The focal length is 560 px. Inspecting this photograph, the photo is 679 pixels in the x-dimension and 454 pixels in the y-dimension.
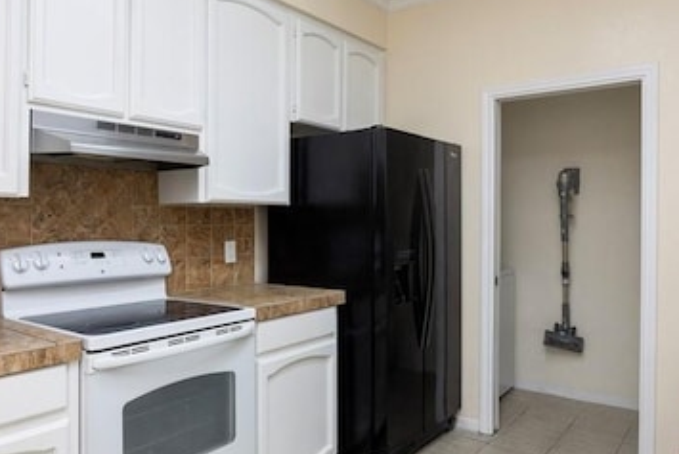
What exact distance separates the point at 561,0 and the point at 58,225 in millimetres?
2598

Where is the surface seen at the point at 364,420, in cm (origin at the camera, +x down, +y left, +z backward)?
(89, -11, -263)

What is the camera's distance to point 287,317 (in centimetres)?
233

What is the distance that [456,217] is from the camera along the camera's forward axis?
315 centimetres

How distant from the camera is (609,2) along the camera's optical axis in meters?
2.82

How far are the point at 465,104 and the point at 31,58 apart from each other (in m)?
2.25

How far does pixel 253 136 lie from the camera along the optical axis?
252cm

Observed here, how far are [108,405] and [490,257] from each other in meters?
2.19

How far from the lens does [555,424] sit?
3404 millimetres

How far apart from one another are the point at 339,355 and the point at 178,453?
100 cm

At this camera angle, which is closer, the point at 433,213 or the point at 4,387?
the point at 4,387

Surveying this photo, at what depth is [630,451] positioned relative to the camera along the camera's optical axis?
3013mm

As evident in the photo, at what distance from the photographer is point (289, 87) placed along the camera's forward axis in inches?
108

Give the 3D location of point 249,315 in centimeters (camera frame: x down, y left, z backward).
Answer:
(33, 34, -209)

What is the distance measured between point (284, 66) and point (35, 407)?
1.84m

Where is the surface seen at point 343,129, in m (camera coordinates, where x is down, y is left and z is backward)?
(-0.54, -0.01, -3.12)

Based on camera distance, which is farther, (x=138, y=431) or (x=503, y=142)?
(x=503, y=142)

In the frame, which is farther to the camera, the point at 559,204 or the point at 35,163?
the point at 559,204

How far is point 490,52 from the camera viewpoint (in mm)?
3130

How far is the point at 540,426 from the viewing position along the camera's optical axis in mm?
3367

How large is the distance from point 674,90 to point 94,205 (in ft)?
8.49

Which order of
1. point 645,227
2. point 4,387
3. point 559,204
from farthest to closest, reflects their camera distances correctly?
point 559,204, point 645,227, point 4,387

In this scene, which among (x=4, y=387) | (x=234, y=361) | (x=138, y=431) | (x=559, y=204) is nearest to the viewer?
(x=4, y=387)
